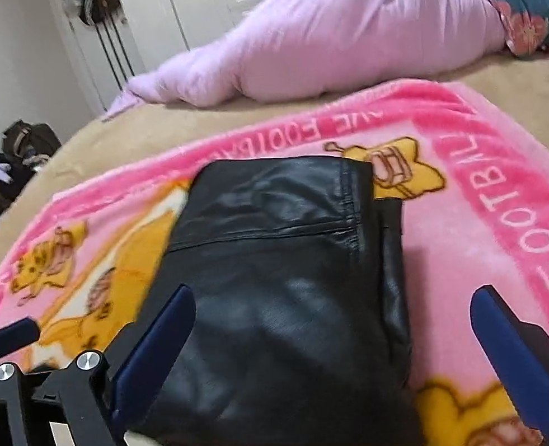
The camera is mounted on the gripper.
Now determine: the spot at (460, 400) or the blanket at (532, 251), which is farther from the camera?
The blanket at (532, 251) is further away.

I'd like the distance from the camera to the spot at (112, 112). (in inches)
59.1 inches or so.

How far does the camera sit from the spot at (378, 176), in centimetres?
Roughly 42.5 centimetres.

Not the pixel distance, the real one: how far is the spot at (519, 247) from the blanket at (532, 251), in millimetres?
Roughly 14 millimetres.

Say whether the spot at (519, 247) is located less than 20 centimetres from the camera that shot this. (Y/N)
N

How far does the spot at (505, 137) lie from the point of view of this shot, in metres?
It's 0.390 metres away.

